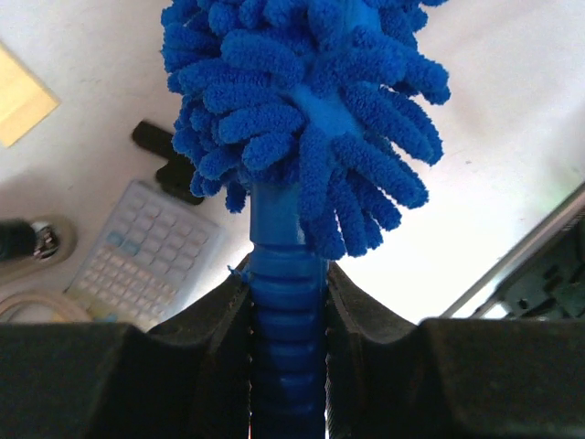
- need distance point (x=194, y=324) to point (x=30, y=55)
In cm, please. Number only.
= 30.2
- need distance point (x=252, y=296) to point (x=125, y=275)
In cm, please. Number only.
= 18.4
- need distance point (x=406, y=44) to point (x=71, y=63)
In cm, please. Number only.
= 27.8
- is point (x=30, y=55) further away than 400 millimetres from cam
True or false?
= False.
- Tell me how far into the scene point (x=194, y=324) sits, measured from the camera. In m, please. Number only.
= 0.080
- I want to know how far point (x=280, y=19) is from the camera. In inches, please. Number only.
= 3.3
